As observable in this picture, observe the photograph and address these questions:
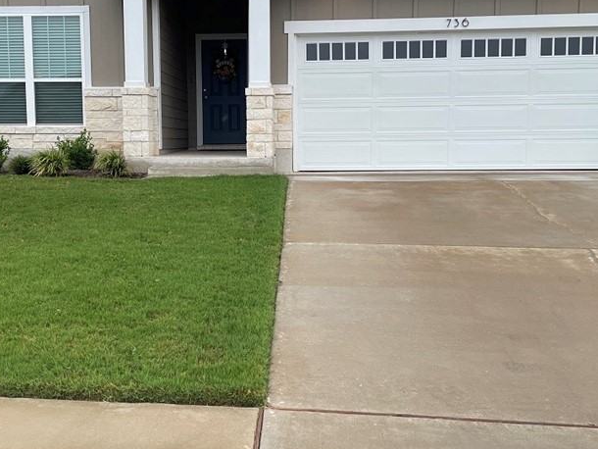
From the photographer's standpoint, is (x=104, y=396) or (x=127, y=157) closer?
(x=104, y=396)

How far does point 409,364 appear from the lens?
4.59 metres

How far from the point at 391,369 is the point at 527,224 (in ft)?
14.6

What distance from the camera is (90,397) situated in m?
3.92

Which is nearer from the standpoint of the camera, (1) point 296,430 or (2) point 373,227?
(1) point 296,430

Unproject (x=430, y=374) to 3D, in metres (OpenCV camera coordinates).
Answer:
(0.80, 0.91, 4.45)

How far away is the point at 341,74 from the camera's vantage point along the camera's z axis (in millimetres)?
12573

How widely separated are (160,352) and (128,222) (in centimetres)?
365

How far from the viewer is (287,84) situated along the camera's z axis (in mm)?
12466

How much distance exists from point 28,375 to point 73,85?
31.4ft

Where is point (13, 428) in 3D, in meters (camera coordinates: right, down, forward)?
(-1.42, 1.01, 3.53)

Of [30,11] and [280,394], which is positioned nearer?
[280,394]

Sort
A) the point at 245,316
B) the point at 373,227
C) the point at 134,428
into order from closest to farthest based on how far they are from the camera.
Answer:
the point at 134,428 < the point at 245,316 < the point at 373,227

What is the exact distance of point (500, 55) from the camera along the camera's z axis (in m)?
12.6

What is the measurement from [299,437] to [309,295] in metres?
2.31

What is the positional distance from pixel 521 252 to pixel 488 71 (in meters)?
6.23

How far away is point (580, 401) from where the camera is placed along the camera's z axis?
4131 millimetres

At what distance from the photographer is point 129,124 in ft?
39.1

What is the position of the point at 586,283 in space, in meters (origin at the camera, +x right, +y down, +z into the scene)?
(2.43, 0.50, 6.30)

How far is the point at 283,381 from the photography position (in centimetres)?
427

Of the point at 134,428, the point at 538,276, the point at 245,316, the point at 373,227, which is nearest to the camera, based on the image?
the point at 134,428

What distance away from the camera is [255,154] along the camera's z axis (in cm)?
1187

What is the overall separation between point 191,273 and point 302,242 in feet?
5.69
